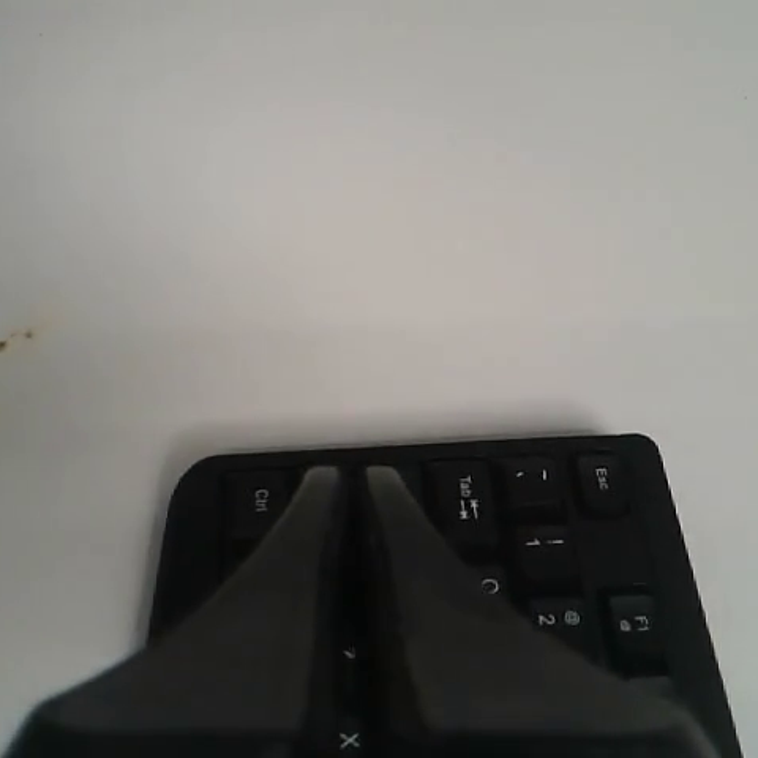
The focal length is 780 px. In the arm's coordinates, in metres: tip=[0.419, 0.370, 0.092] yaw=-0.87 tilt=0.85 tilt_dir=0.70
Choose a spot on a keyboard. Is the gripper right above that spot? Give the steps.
Keyboard: at (561, 521)
Spot straight below the gripper: (337, 652)
Offset right in the picture ≈ 0.059 m
Offset up in the picture ≈ 0.031 m
Picture right, in the arm's axes = (cos(yaw), sin(yaw)) = (cos(-0.87), sin(-0.87)) = (0.645, -0.764)
Picture up, in the arm's axes = (-sin(yaw), cos(yaw)) = (0.764, 0.645)
Move = offset right × picture right + offset up × picture up = 0.059 × (0.645, -0.764) + 0.031 × (0.764, 0.645) = (0.062, -0.025) m
Target = tip + move = (0.419, 0.370) + (0.062, -0.025) = (0.481, 0.345) m
Length of the move = √(0.062² + (-0.025)²) = 0.067 m
Lined up (within 0.02 m)? 0.067 ≥ 0.02, so no
